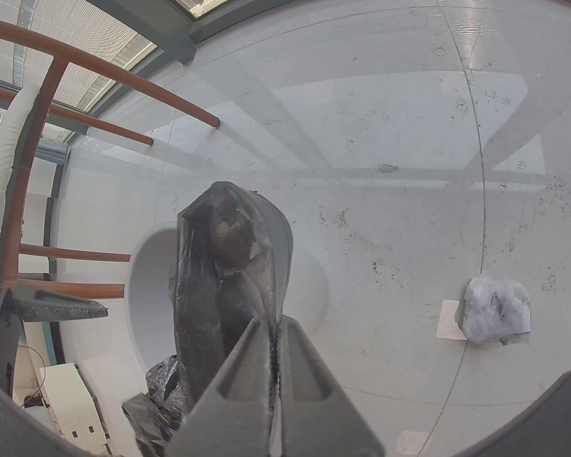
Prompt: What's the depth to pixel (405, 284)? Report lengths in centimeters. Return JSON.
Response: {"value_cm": 30.4}

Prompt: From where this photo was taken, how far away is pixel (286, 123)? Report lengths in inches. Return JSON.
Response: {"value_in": 16.0}

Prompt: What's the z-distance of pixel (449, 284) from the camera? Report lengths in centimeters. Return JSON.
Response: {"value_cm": 27.4}

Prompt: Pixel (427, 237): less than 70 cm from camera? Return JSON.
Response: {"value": true}

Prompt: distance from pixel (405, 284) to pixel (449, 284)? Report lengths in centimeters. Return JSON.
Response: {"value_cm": 6.9}

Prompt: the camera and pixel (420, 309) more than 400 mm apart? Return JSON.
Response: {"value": false}

